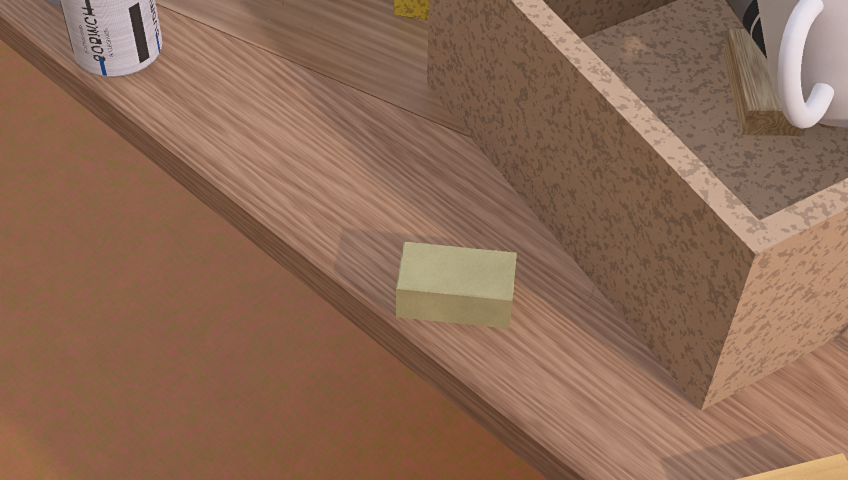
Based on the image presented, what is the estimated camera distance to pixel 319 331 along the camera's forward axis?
1.375 m

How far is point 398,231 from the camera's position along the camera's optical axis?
68.3cm

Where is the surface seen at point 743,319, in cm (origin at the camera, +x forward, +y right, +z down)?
(56.2, 14.1, 3.5)

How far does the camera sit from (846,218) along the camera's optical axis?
0.545m

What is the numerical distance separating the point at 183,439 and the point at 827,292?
83.6 cm

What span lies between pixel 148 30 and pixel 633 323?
32.8cm

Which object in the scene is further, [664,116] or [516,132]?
[664,116]

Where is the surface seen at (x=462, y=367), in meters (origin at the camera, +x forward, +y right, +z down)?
(0.628, 0.019, 0.063)

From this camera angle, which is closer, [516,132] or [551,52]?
[551,52]

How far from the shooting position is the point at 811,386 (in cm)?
62.5

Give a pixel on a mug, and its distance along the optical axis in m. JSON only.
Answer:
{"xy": [816, 58], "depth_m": 0.585}

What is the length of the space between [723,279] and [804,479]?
10.0 centimetres

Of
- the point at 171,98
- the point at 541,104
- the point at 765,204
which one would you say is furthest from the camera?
the point at 171,98

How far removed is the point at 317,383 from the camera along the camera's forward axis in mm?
1333

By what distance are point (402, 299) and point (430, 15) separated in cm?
17.4

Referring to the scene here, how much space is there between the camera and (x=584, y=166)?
62.1 cm

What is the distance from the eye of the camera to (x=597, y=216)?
0.629m

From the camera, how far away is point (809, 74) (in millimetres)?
596
